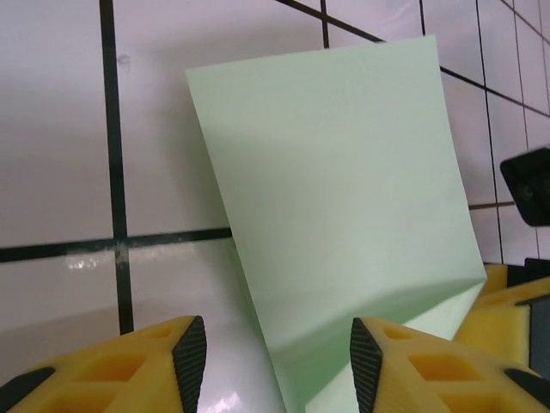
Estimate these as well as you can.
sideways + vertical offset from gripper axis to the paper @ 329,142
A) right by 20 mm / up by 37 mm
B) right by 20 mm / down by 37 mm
A
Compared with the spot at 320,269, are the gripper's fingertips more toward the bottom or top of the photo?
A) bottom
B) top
A
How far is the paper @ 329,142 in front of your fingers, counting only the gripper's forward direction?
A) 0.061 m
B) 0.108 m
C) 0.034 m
A
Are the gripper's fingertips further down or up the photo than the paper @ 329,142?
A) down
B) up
A
